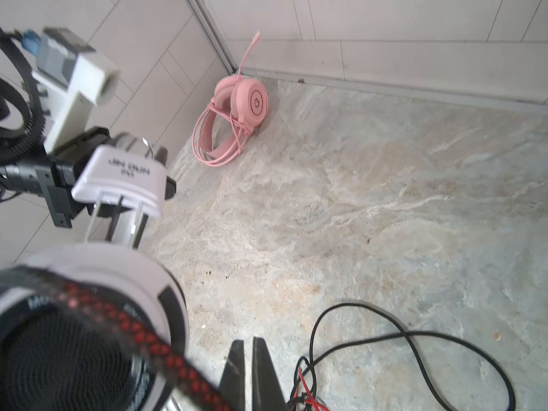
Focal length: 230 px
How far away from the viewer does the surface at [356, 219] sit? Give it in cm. 42.7 centimetres, roughly.
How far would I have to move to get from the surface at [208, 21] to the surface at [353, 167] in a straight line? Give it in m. About 0.589 metres, straight-line.
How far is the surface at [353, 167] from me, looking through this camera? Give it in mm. Somewhere near 470 millimetres.
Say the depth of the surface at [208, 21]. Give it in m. Looks like 0.684 metres.
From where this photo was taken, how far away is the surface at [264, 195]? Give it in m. Looks like 0.521 metres.
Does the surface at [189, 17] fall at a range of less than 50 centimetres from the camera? no
